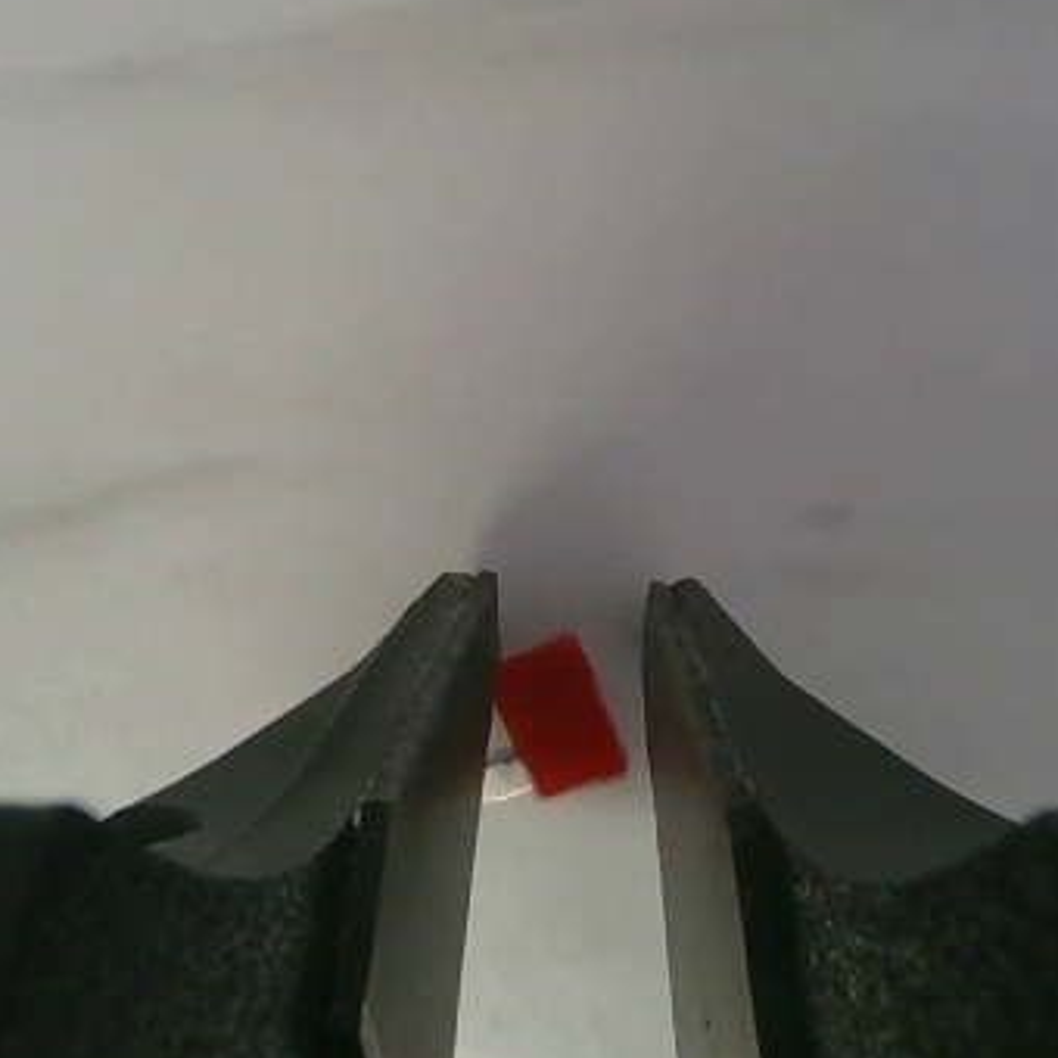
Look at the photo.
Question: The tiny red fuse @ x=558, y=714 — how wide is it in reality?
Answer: 1.1 cm

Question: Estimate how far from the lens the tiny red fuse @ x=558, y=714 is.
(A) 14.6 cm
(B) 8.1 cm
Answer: A

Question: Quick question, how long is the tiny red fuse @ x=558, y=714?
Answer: 1.7 cm

